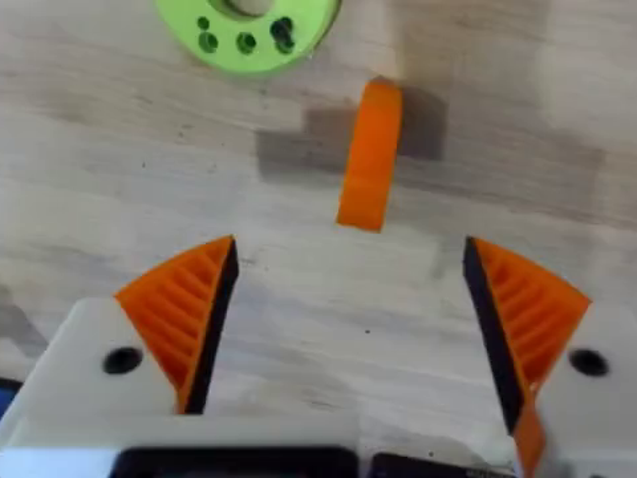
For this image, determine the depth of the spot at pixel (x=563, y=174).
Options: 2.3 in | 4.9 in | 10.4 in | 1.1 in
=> 10.4 in
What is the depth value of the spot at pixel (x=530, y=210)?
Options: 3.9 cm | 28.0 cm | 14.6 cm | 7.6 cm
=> 28.0 cm
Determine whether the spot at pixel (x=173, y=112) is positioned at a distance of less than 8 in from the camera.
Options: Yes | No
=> No
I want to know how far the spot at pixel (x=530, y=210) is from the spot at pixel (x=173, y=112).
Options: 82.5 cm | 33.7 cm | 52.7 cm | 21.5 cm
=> 21.5 cm
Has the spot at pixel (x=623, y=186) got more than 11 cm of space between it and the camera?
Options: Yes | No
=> Yes
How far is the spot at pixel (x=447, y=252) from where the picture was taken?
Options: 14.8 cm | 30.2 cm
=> 30.2 cm
